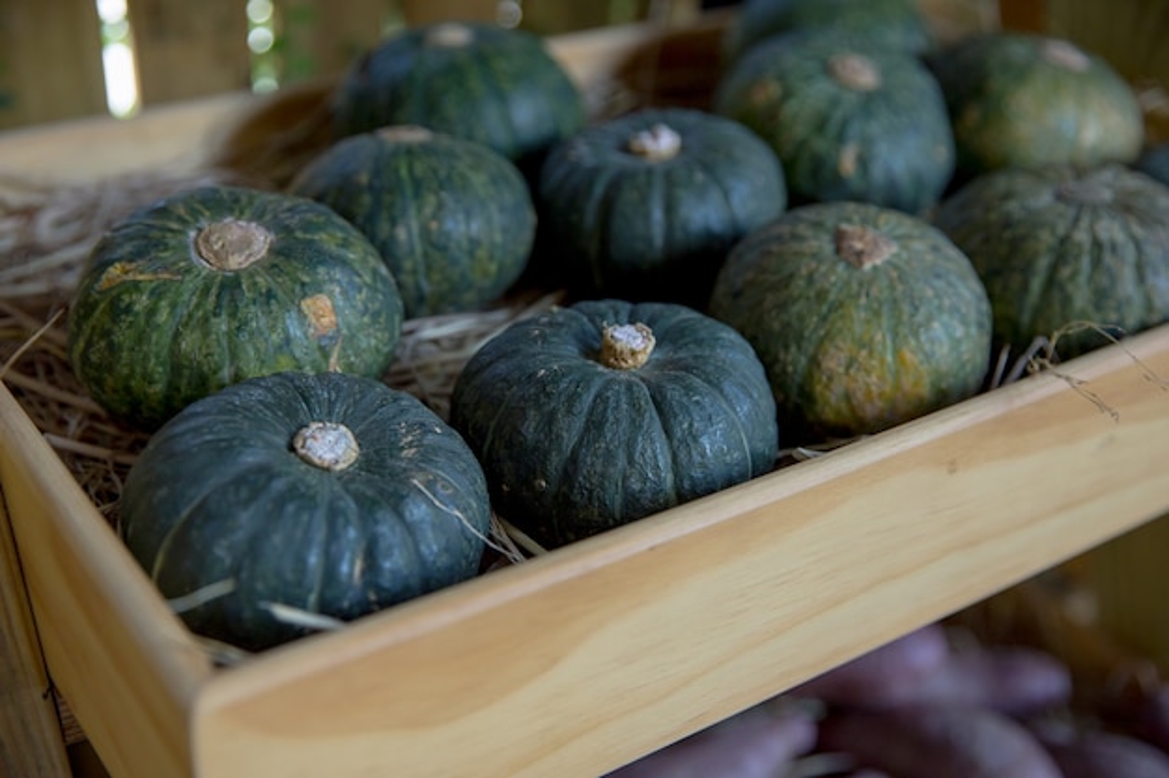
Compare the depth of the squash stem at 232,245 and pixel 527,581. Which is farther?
the squash stem at 232,245
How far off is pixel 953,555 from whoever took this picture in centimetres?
101.8 cm
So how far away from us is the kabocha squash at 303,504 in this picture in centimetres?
86.5 cm
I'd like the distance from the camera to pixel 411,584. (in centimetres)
87.5 cm
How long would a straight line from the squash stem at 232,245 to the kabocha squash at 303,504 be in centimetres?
19.0 cm
